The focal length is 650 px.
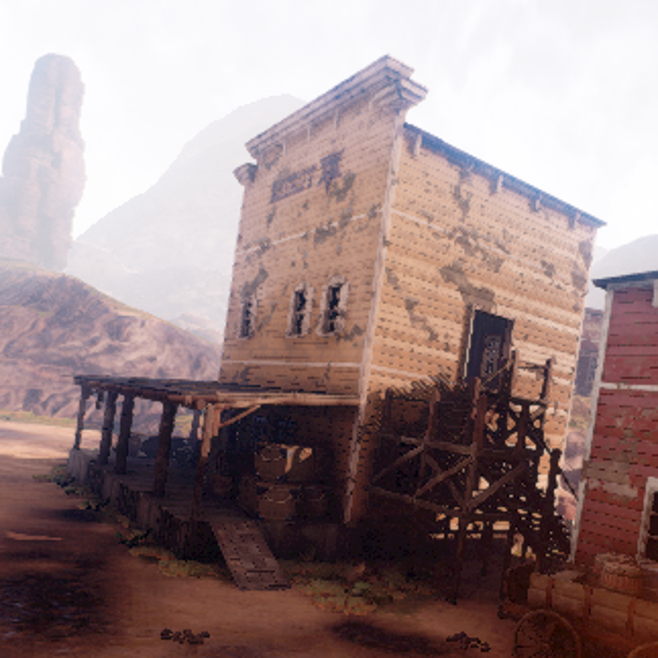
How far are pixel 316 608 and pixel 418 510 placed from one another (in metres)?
3.64

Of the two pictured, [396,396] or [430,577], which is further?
[396,396]

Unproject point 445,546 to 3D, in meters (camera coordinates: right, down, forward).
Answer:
(3.22, 6.07, 17.29)

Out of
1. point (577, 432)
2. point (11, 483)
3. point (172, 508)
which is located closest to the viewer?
point (172, 508)

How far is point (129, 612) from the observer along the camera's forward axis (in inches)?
430

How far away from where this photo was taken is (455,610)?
12.5 m

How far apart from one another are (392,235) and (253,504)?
24.7 ft

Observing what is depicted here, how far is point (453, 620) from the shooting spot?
11.9m

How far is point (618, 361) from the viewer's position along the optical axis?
12239 mm

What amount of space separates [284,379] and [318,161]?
6660 millimetres

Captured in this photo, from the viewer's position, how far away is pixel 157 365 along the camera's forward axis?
5932cm

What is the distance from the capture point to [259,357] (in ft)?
73.7

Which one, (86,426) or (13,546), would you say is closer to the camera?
(13,546)

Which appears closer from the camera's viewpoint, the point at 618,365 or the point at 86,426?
the point at 618,365

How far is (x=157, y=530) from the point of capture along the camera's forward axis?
1593 centimetres

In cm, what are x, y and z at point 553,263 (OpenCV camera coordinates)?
(704, -204, 2008)

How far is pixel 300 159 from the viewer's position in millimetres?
22325

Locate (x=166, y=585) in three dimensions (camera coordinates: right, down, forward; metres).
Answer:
(-3.07, 4.93, 12.56)

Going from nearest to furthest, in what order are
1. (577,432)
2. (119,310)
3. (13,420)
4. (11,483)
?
(11,483)
(577,432)
(13,420)
(119,310)

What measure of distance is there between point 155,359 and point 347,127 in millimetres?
43521

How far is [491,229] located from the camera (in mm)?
18867

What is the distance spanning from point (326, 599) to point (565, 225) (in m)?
14.1

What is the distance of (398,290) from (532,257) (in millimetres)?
5123
